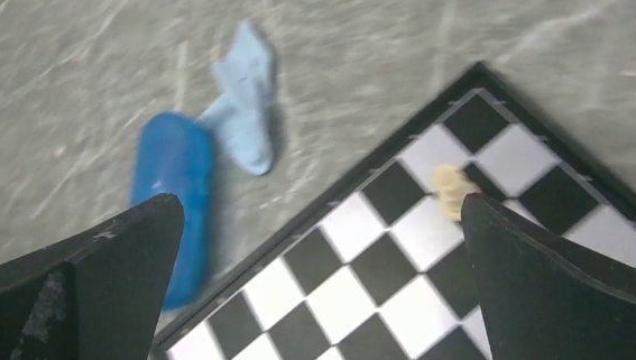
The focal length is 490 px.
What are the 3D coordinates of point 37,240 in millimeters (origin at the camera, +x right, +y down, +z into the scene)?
(-269, 57, 480)

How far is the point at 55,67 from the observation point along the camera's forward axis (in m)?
0.557

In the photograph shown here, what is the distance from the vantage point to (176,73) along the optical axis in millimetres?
473

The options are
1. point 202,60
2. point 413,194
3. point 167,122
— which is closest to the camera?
point 413,194

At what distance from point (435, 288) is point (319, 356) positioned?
0.085 metres

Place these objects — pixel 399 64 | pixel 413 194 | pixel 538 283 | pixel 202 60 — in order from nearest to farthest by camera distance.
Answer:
pixel 538 283 → pixel 413 194 → pixel 399 64 → pixel 202 60

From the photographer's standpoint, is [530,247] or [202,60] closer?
[530,247]

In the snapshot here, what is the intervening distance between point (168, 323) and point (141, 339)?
0.258 meters

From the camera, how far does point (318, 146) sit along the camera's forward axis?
1.257ft

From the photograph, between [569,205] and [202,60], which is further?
[202,60]

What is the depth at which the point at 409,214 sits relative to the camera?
1.032 feet

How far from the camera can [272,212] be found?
15.05 inches

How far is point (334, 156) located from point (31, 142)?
1.174ft

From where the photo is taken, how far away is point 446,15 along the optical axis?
37.0 centimetres

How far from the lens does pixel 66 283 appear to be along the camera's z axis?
92 mm

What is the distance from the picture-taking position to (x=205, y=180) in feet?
1.304

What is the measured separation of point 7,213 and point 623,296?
0.572 meters

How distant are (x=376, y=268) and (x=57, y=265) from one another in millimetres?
240

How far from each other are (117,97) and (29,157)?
0.121m

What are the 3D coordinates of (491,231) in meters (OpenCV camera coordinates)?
(0.043, 0.013, 0.121)

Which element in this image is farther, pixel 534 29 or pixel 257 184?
pixel 257 184

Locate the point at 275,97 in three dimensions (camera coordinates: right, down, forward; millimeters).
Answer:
(-36, -72, 415)

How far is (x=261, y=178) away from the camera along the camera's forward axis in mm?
396
